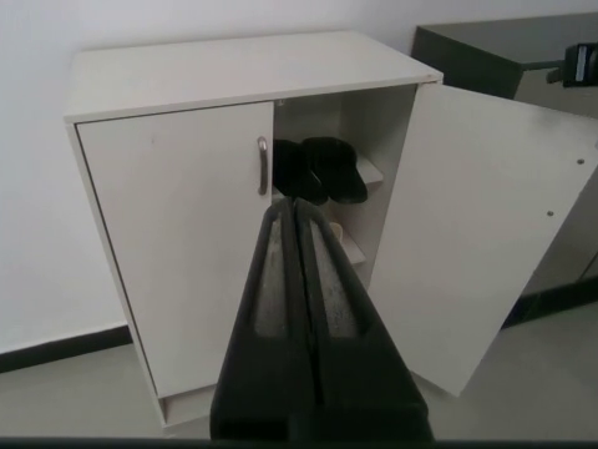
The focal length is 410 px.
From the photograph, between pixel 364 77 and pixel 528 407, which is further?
pixel 528 407

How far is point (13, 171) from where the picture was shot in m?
0.729

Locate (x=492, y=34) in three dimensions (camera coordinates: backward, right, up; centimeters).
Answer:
(-82.9, 37.1, 36.7)

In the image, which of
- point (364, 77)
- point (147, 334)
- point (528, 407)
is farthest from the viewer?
point (528, 407)

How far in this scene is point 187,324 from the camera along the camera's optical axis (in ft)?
2.410

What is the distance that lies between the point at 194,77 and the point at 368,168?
15.92 inches

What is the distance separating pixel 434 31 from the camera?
2.752ft

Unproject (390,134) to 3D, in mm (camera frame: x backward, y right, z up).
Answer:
(-757, 162, 163)

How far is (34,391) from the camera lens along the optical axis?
38.64 inches

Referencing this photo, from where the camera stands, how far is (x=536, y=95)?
2.366 feet

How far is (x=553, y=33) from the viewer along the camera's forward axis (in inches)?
33.78

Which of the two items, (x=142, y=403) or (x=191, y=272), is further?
(x=142, y=403)

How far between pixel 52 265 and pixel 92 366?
0.334m

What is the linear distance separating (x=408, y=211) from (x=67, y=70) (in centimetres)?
64.7

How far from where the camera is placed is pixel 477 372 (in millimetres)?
1182

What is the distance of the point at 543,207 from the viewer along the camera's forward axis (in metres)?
0.642

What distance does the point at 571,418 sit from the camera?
1165 mm

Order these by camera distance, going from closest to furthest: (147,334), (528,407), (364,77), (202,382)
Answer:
(364,77) < (147,334) < (202,382) < (528,407)

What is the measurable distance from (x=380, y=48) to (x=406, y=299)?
490 millimetres

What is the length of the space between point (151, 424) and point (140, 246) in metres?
0.612

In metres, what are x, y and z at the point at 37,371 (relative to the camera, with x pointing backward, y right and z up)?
(-1.018, -0.693, -0.389)

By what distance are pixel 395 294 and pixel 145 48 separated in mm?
674

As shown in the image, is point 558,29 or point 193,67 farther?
point 558,29
